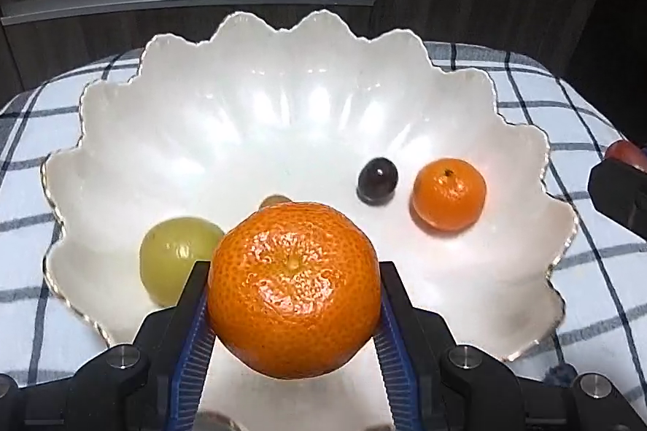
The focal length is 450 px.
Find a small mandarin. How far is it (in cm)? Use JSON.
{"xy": [447, 194], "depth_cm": 25.2}
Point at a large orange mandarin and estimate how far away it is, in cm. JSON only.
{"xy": [296, 290], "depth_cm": 9.1}
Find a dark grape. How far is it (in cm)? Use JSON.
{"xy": [378, 180], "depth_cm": 27.3}
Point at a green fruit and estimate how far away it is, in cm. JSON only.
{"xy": [169, 255], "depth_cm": 19.9}
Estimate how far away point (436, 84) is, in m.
0.304
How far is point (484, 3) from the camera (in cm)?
66.2
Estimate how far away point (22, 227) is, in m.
0.253
